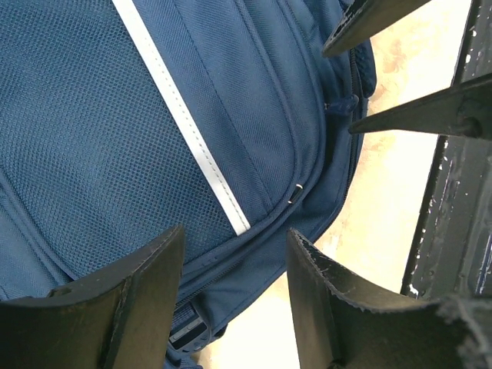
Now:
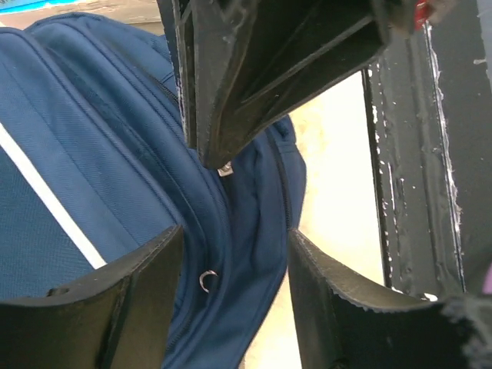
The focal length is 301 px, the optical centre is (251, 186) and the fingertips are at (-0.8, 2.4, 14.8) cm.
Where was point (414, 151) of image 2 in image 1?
[480, 158]
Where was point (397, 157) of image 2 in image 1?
[462, 159]
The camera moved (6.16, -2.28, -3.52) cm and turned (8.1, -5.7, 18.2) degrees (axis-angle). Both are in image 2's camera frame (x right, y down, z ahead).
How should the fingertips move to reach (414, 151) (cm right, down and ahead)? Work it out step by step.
In image 1: (480, 158)
Lens distortion: small
With the camera's turn undone = (480, 158) rotated by (-8.1, 5.7, -18.2) degrees = (510, 120)
Disparity in x = 510 − 414 = 96 px
Pixels from centre = 510 − 251 = 259 px
Depth = (focal length × move right − pixels from centre × move ahead) ÷ disparity = (301 × 6.16 − 259 × (-3.52)) ÷ 96 = (1854.16 − (-911.68)) ÷ 96 = 2765.84 ÷ 96 = 28.8 cm
Right of the camera ≈ 15.8 cm
Down from the camera ≈ -3.5 cm
Offset = (right, down, depth) − fingertips = (15.8, -3.5, 28.8) − (-0.8, 2.4, 14.8) = (16.6, -5.9, 14.0) cm
Between the fingers? no
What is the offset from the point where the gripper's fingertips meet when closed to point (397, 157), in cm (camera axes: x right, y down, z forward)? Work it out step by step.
In image 1: (462, 159)
Lens distortion: small
With the camera's turn undone = (462, 159) rotated by (-8.1, 5.7, -18.2) degrees = (491, 127)
Disparity in x = 491 − 397 = 94 px
Pixels from centre = 491 − 251 = 240 px
Depth = (focal length × move right − pixels from centre × move ahead) ÷ disparity = (301 × 6.16 − 240 × (-3.52)) ÷ 94 = (1854.16 − (-844.8)) ÷ 94 = 2698.96 ÷ 94 = 28.7 cm
Right of the camera ≈ 14.1 cm
Down from the camera ≈ -2.8 cm
Offset = (right, down, depth) − fingertips = (14.1, -2.8, 28.7) − (-0.8, 2.4, 14.8) = (14.9, -5.2, 13.9) cm
Between the fingers? no
